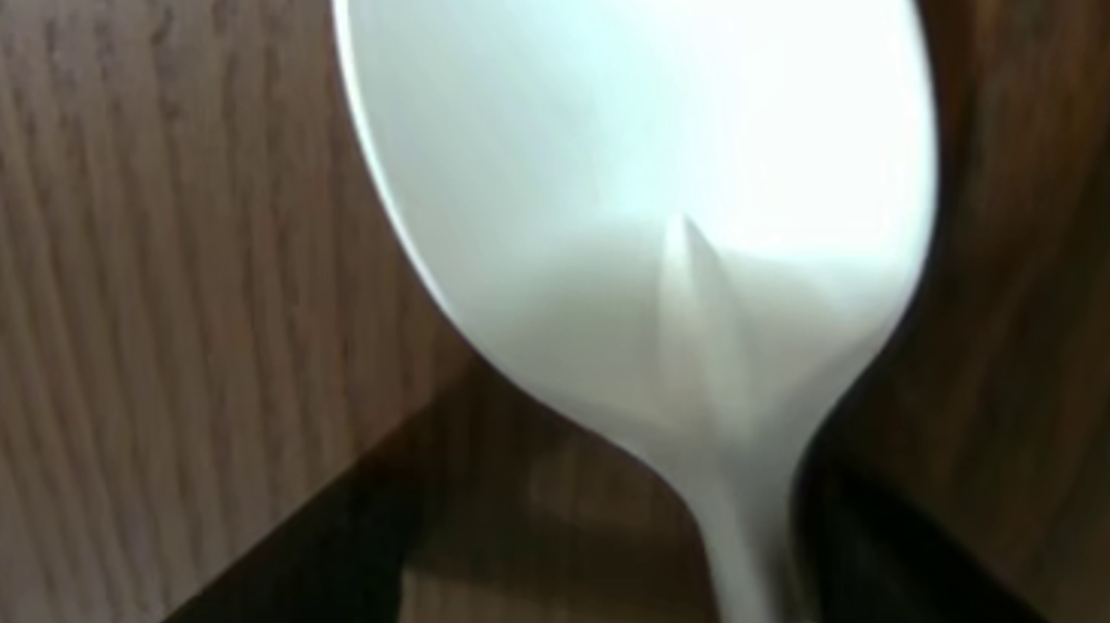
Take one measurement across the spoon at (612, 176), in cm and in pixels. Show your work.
Physical size ≈ 4.2 cm
Edges: (398, 227), (931, 101)
Size in the image = √((931 − 398)² + (227 − 101)²) = 548 px
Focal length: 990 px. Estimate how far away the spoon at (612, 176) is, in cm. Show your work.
Distance from the camera = focal length × physical size ÷ size in the image = 990 × 4.2 ÷ 548 = 7.6 cm
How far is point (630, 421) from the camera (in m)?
0.084
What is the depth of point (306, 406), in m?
0.091
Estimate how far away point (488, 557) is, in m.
0.100
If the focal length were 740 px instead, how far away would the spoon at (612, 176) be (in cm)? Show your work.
Distance from the camera = focal length × physical size ÷ size in the image = 740 × 4.2 ÷ 548 = 5.7 cm
